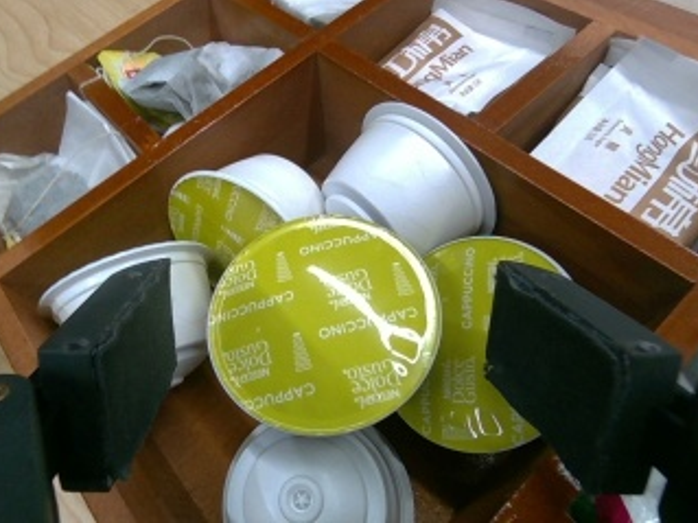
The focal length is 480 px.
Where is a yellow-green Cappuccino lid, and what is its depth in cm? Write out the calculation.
Position in the image: (327, 309)
Edge pixels: (208, 326), (438, 326)
Apparent size = 438 - 208 = 230 px
True size ~ 5.2 cm
Distance from the camera = focal length * true size / apparent size = 480 * 5.2 / 230 = 10.9 cm
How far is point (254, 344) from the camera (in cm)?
10.7
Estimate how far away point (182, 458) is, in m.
0.15
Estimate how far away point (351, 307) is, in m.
0.10
